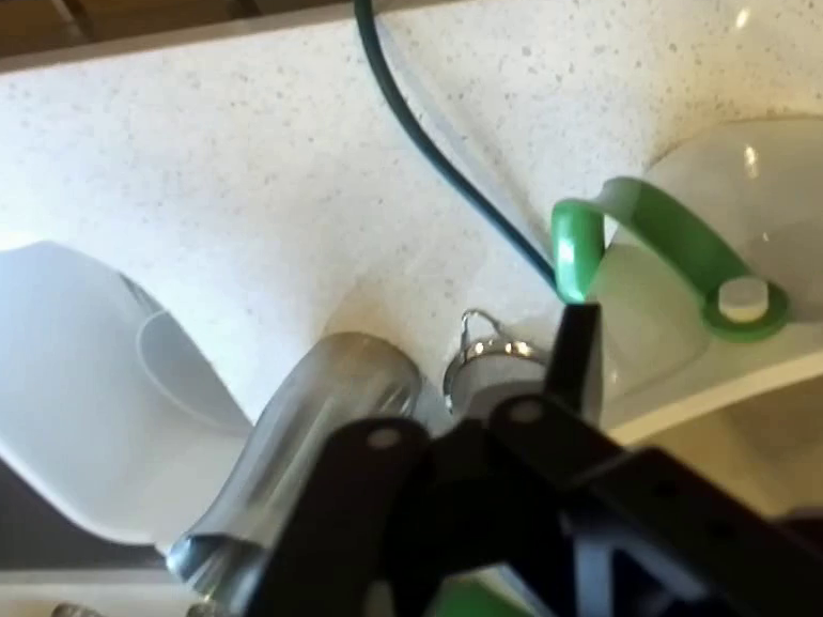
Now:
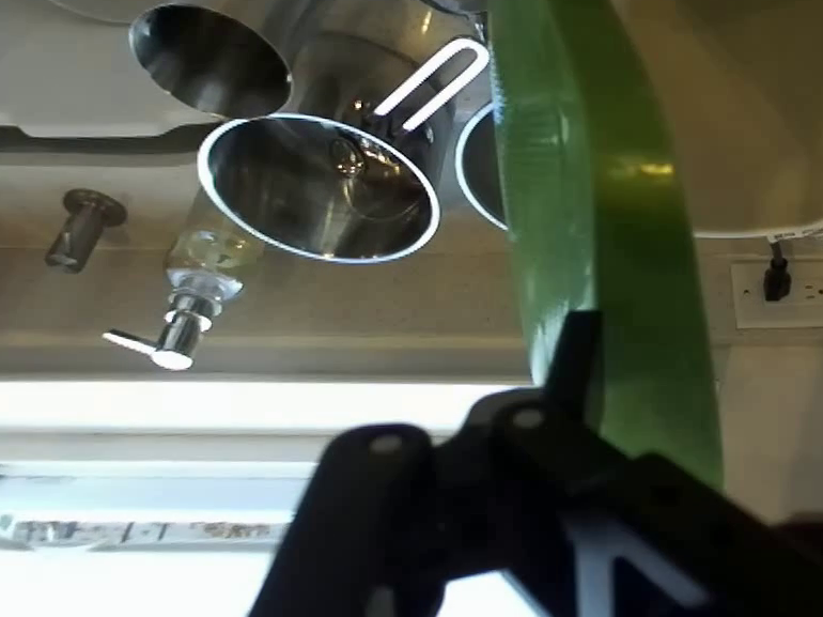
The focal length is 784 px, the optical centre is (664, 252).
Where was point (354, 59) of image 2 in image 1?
hidden
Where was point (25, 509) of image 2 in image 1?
out of view
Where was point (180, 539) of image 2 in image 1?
out of view
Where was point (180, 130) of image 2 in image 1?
hidden
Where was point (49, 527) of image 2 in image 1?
out of view
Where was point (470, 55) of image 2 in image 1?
hidden
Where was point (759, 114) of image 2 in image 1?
out of view
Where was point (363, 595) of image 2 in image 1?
on the gripper
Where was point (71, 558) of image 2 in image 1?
out of view
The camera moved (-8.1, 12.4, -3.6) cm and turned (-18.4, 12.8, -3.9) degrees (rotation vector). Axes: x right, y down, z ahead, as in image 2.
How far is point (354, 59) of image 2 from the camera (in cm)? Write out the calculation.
In image 1: hidden, so can't triangulate
Estimated depth ≈ 60.0 cm
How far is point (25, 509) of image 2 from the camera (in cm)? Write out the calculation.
In image 1: out of view, so can't triangulate
Estimated depth ≈ 75.8 cm
